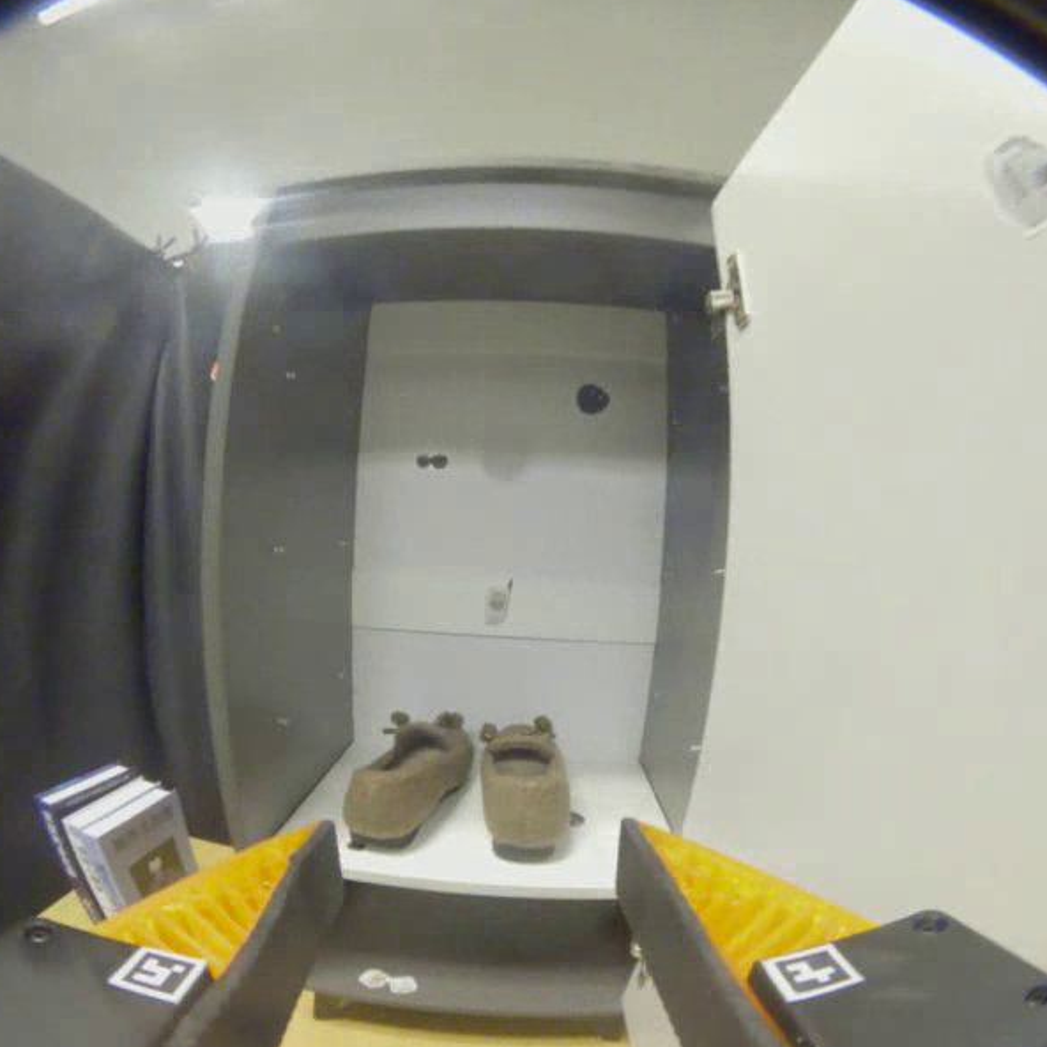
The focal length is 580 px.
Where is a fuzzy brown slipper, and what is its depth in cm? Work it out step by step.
Position in the image: (527, 780)
Opposite edges: (484, 793), (568, 786)
Size in pixels = sqrt((568 - 484)**2 + (793 - 786)**2) = 84 px
Physical size ~ 6.7 cm
Distance from the camera = focal length * physical size / size in pixels = 580 * 6.7 / 84 = 46.3 cm
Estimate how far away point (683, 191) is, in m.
0.330
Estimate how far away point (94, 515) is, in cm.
82.2
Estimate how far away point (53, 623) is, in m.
0.756
